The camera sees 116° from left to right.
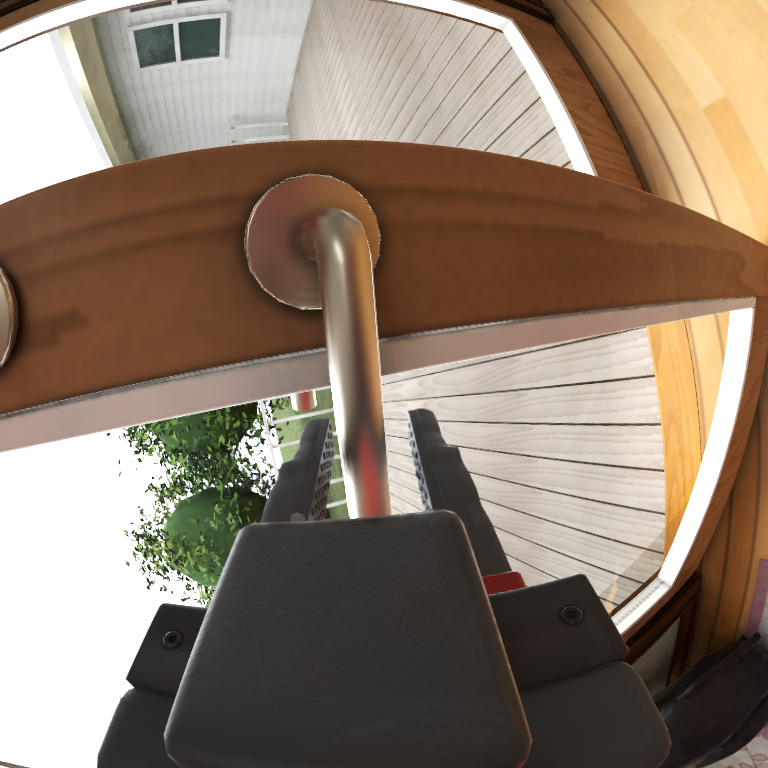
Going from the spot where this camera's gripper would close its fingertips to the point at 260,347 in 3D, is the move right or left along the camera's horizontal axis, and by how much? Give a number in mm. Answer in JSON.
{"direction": "left", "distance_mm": 49}

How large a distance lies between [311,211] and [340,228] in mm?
48

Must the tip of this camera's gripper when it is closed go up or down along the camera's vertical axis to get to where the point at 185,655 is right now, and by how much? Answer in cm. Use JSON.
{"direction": "down", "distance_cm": 2.4}

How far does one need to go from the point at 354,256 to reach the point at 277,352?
2.91 inches

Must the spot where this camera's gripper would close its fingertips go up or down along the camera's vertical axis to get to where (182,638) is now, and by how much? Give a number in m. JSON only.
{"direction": "down", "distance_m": 0.023}

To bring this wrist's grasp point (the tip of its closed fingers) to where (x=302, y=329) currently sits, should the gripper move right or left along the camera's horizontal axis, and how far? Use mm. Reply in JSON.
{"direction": "left", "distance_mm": 31}

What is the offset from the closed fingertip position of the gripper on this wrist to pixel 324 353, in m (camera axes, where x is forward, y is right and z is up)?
(0.005, -0.021, 0.035)

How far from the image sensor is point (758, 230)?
48.7cm

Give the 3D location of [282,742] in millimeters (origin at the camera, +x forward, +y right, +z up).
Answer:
(19, -8, -28)

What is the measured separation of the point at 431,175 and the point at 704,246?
36.0 centimetres

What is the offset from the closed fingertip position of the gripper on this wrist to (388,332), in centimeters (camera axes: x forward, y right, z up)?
(1.7, 0.8, 4.6)

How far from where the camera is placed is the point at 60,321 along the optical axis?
0.123 meters

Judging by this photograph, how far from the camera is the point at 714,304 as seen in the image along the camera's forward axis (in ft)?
1.067

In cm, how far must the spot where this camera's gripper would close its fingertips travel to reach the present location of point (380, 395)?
4.4

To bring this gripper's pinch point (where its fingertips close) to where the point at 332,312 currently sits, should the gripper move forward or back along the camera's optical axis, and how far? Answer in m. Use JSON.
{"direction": "back", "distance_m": 0.053}

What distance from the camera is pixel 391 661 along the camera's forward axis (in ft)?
0.089

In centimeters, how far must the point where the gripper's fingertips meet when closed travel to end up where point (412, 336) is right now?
5.3

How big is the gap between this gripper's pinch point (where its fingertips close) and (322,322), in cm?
5.4

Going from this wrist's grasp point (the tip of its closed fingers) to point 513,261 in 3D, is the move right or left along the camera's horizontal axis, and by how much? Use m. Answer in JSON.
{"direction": "right", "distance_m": 0.080}

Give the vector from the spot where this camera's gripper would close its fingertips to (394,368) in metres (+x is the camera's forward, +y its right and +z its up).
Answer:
(0.019, 0.011, 0.028)
